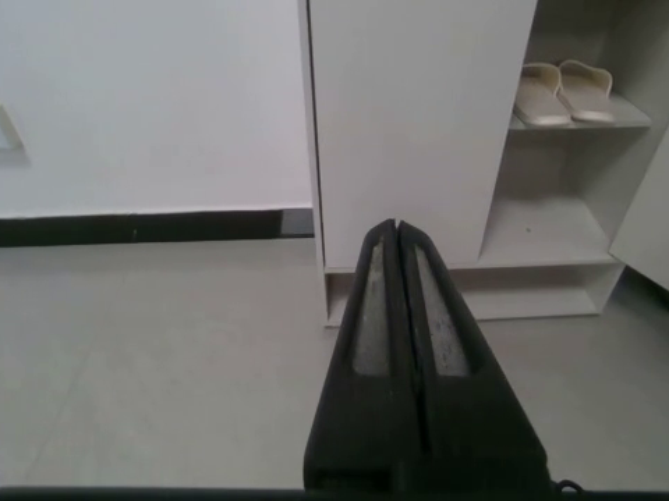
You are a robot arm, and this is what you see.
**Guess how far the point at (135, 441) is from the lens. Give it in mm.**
Around 661 millimetres

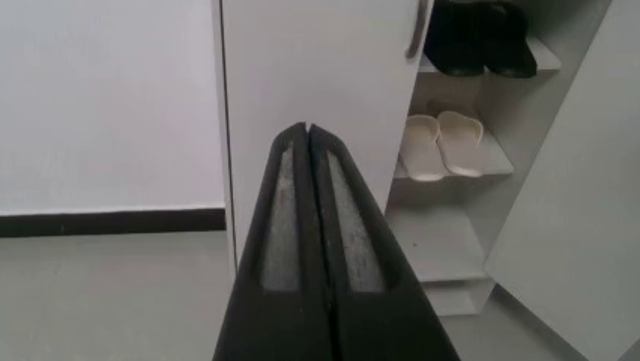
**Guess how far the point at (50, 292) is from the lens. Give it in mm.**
Around 976 millimetres

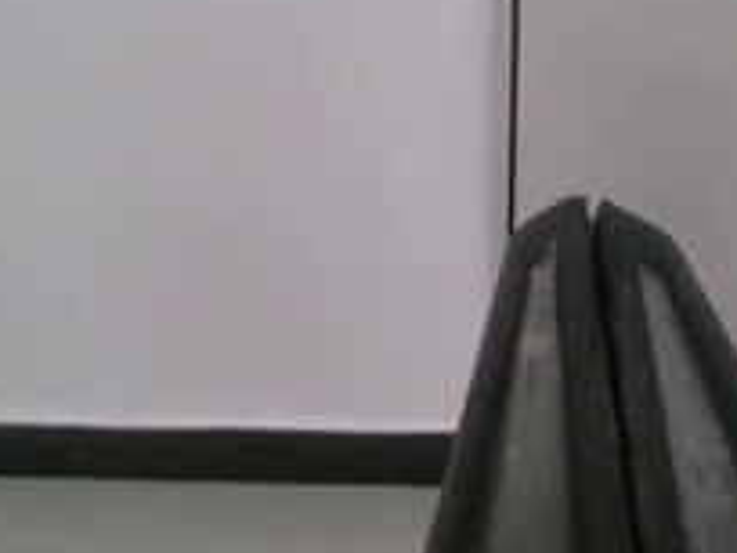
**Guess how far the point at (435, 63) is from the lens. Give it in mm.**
Around 829 millimetres

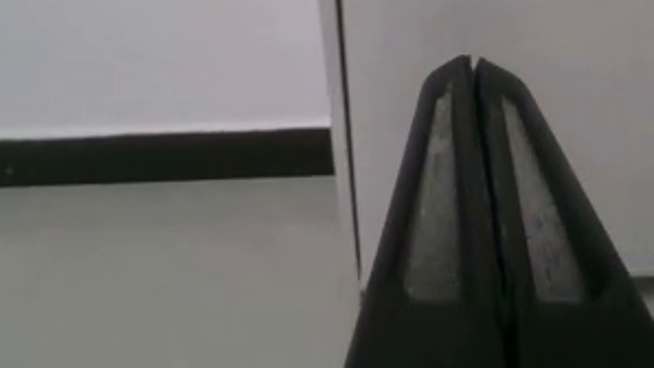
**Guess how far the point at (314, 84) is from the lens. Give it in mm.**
Around 754 millimetres

